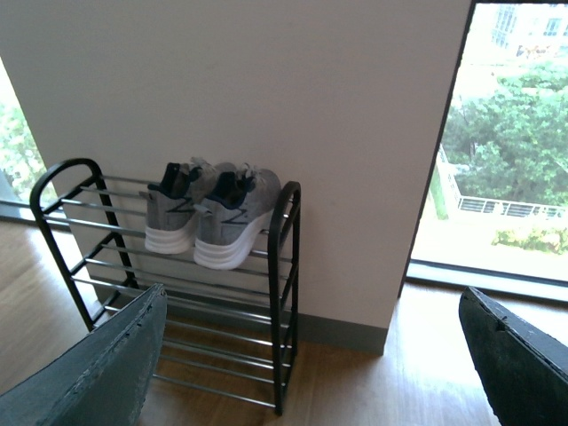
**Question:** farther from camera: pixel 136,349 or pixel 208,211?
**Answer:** pixel 208,211

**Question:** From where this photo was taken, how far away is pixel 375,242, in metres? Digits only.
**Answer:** 0.661

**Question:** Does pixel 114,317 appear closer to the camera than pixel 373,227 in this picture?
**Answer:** Yes.

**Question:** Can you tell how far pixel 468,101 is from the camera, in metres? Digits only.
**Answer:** 0.975

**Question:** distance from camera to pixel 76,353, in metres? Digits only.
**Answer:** 0.070

